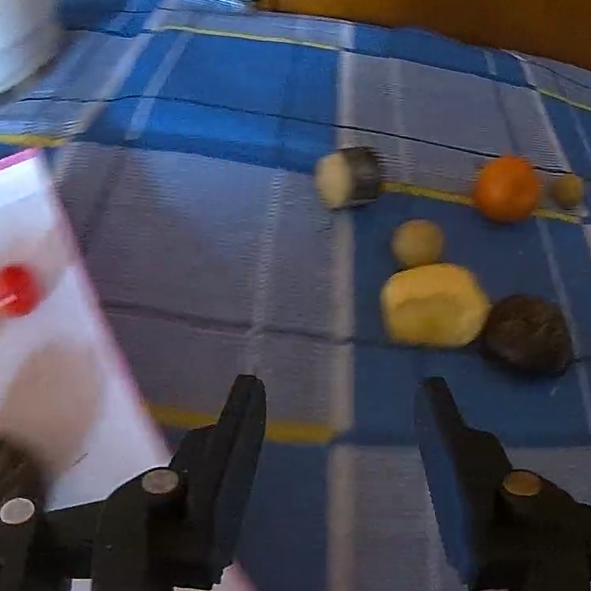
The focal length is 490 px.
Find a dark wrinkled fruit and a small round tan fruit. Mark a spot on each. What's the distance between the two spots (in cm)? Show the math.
Dark wrinkled fruit: at (524, 332), depth ≈ 22.2 cm
Small round tan fruit: at (418, 242), depth ≈ 25.0 cm
Gap in the image plane ≈ 6.5 cm
Depth gap = 25.0 - 22.2 = 2.8 cm
Straight-line distance = √(gap in the image plane² + depth gap²) = √(6.5² + 2.8²) = 7.1 cm
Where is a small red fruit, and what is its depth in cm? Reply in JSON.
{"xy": [13, 293], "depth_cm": 18.3}
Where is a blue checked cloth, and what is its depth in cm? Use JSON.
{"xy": [184, 121], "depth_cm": 29.4}
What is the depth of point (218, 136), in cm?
29.2
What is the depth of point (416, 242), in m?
0.250
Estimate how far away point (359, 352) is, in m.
0.224
